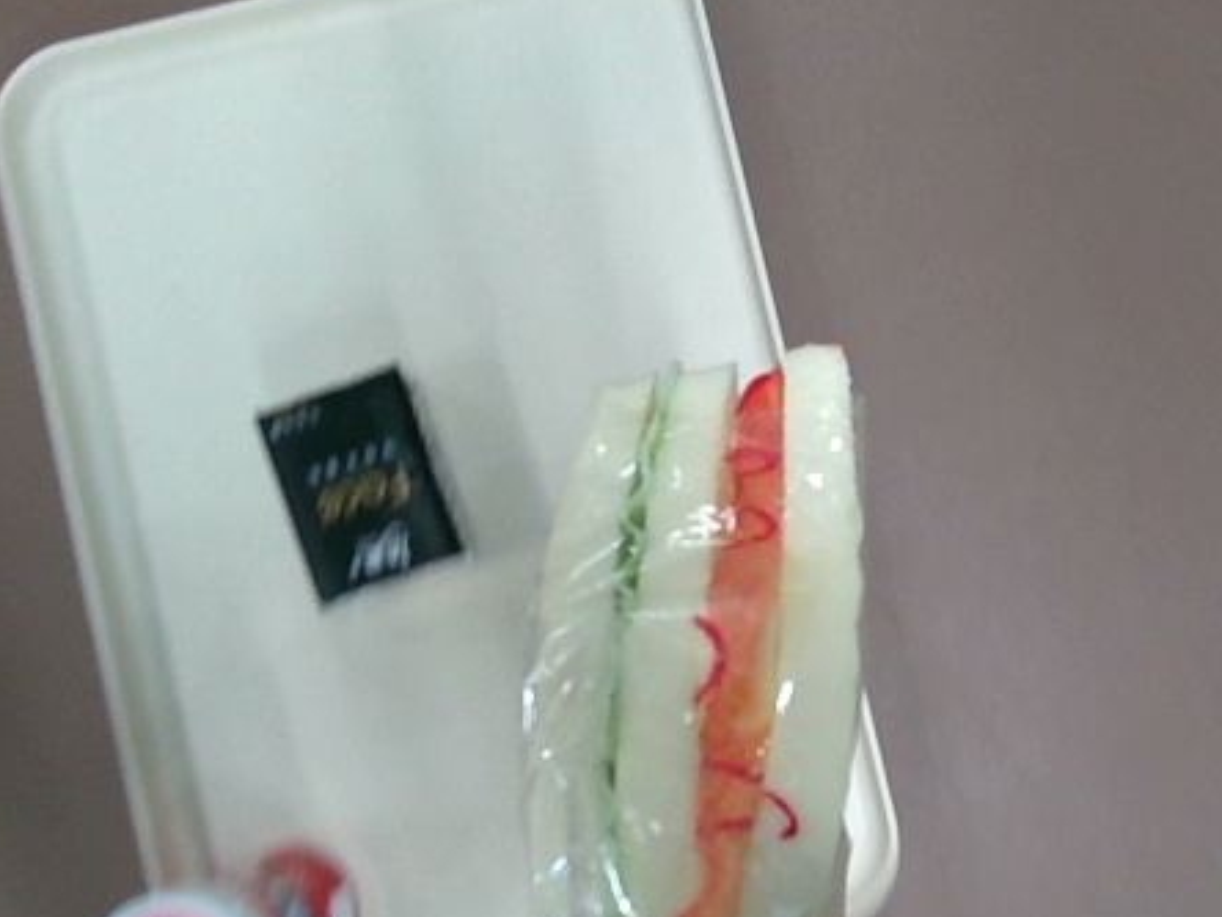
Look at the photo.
Check whether the width of the small black packet at (361, 488) is under 71mm. Answer yes or no.
Answer: yes
distance from the small black packet at (361, 488) to the tray at (452, 169)?
Answer: 128mm
